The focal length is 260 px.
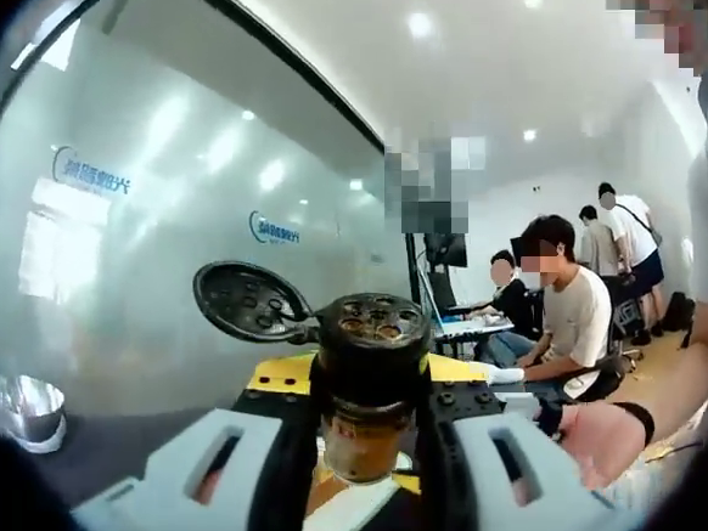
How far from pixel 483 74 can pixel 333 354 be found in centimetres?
191.1

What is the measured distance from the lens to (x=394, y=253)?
6.423 ft

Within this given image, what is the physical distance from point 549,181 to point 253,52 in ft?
11.406

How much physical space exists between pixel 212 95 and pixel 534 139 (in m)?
2.612

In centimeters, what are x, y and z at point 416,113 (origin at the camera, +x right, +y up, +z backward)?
(47.1, 114.1, -165.5)

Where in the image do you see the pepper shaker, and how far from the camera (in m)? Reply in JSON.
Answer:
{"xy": [371, 335], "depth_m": 0.079}

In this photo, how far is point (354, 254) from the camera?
139.4cm

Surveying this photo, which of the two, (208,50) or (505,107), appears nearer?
(208,50)

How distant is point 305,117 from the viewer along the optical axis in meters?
1.150

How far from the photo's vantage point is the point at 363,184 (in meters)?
1.634

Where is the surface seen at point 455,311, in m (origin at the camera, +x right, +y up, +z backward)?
(0.556, -0.261, -1.325)

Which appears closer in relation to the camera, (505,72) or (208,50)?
(208,50)

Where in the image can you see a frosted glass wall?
[146, 209]

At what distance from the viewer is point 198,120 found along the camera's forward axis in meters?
0.611

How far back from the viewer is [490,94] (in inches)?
53.86

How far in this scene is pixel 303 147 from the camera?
1110 millimetres

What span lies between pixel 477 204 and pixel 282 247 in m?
2.750

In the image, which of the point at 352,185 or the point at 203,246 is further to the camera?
the point at 352,185

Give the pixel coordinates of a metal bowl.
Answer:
(24,408)

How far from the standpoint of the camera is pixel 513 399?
150mm
